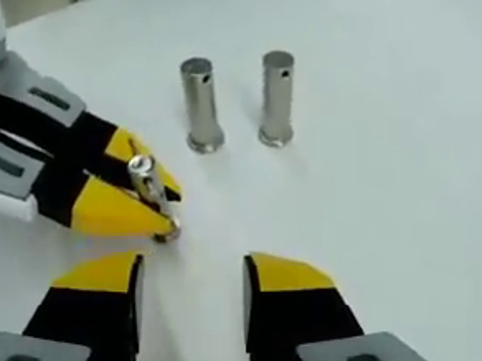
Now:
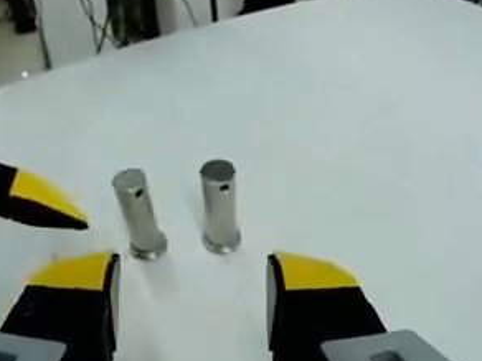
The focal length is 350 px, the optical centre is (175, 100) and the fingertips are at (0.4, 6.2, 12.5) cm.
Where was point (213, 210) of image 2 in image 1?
[271, 101]
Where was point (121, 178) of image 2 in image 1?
[189, 64]
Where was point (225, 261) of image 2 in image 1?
[278, 155]
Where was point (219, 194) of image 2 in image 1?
[279, 81]
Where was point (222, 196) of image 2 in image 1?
[281, 85]
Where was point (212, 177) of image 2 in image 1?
[273, 64]
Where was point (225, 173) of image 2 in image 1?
[285, 61]
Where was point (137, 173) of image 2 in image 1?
[204, 62]
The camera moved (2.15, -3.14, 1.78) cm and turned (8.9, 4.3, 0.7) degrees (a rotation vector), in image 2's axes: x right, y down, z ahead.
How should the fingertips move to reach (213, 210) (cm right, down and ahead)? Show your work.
Same point in image 1: (271, 101)
Lens distortion: too large to triangulate
Estimated depth ≈ 19.3 cm
Right of the camera ≈ 2.2 cm
Down from the camera ≈ 6.3 cm
From the fingertips = (right, down, depth) - fingertips = (2.2, 6.3, 19.3) - (0.4, 6.2, 12.5) = (1.8, 0.1, 6.8) cm
Would closing now pinch that exact spot? no
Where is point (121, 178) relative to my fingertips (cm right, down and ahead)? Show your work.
Same point in image 1: (189, 64)
Lens distortion: small
With the camera's turn undone = (189, 64) rotated by (-8.9, -4.3, -0.7) degrees = (163, 119)
Disparity in y = 119 - 178 = -59 px
Pixels from centre = 119 - 100 = 19 px
Depth = (focal length × move down - pixels from centre × move ahead) / disparity = (350 × (-3.14) - 19 × 1.78) / (-59) = (-1099 - 33.82) / (-59) = -1132.82 / (-59) = 19.2 cm
Right of the camera ≈ -3.1 cm
Down from the camera ≈ 4.4 cm
From the fingertips = (right, down, depth) - fingertips = (-3.1, 4.4, 19.2) - (0.4, 6.2, 12.5) = (-3.5, -1.8, 6.7) cm
Would closing now pinch that exact spot? no
